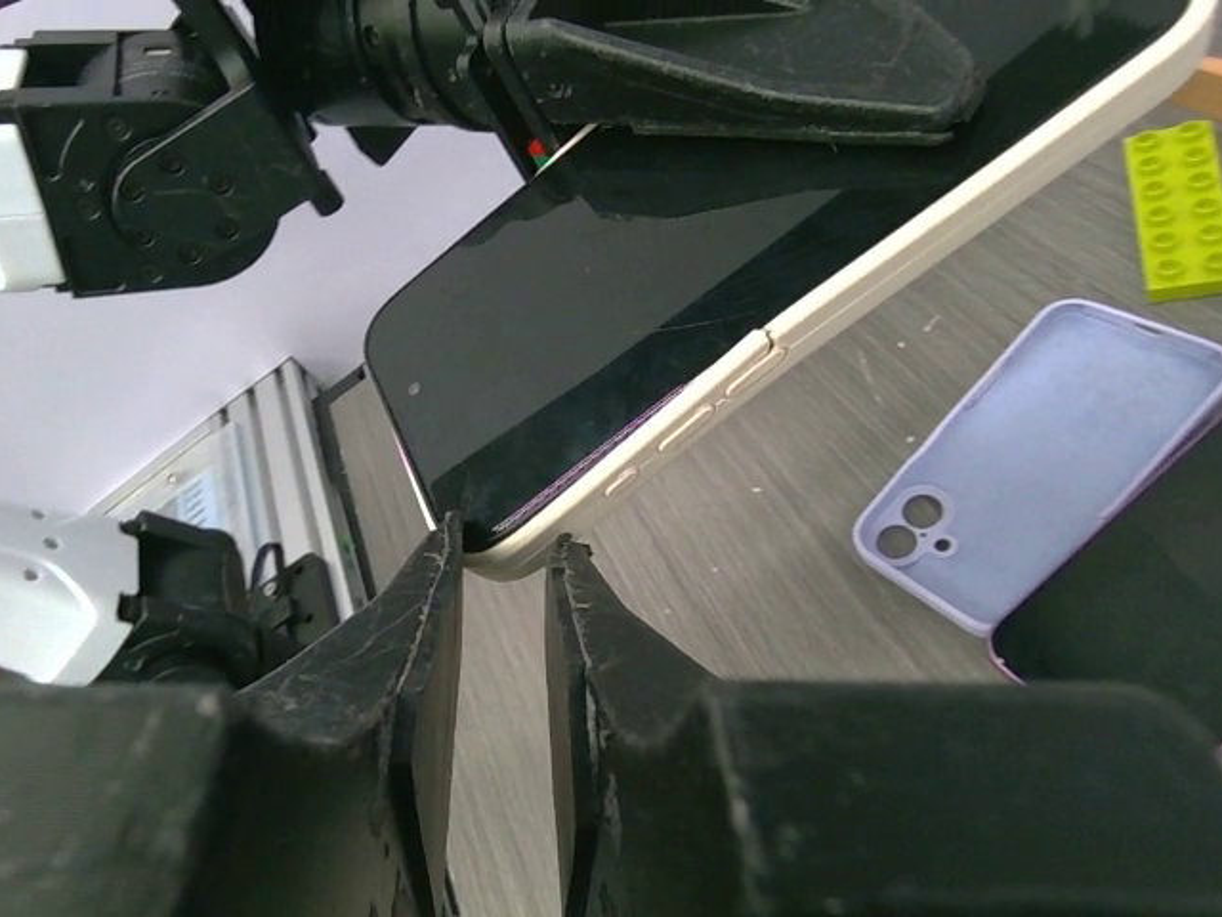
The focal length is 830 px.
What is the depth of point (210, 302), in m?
0.63
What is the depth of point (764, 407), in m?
0.42
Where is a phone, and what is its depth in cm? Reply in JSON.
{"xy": [680, 258], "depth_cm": 13.9}
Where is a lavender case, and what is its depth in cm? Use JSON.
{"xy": [1108, 386], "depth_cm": 33.9}
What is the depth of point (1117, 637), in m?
0.29
